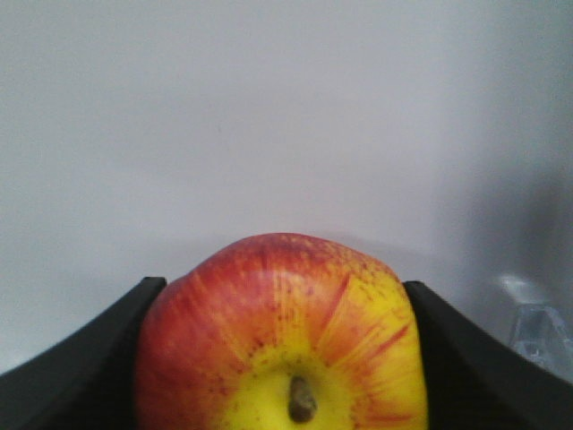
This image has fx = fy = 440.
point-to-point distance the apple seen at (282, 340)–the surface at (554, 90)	4 inches
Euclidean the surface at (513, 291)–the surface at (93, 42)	6 inches
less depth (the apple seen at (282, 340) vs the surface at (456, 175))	the apple seen at (282, 340)
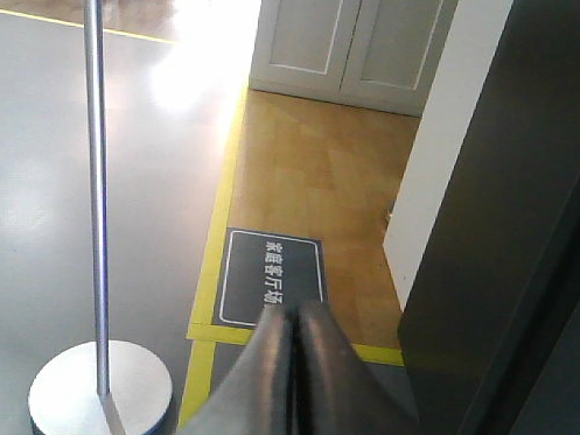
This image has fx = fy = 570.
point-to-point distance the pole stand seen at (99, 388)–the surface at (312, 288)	27 inches
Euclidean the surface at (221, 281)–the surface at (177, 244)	9 inches
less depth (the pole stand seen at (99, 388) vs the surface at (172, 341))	the pole stand seen at (99, 388)
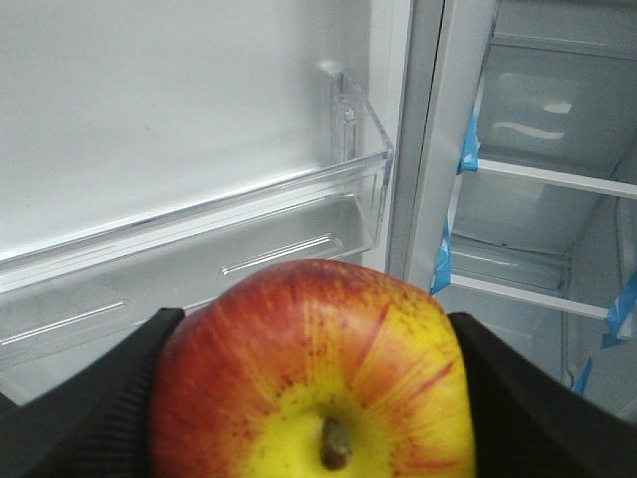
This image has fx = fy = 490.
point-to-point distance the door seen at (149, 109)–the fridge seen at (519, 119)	33 inches
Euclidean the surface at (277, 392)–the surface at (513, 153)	41 inches
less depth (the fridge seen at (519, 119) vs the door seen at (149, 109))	the door
